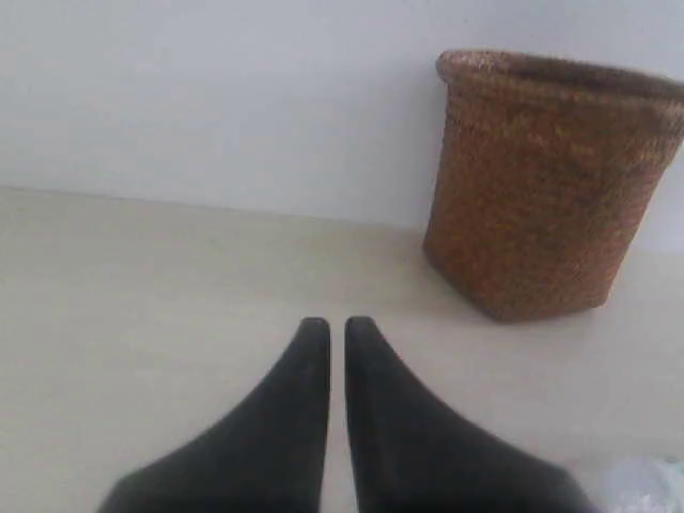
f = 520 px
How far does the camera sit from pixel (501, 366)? 0.465 meters
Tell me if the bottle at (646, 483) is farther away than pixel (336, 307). no
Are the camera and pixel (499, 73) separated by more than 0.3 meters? yes
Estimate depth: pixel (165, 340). 0.427 meters
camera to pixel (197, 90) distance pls 0.603 meters
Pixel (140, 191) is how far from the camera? 0.657 meters
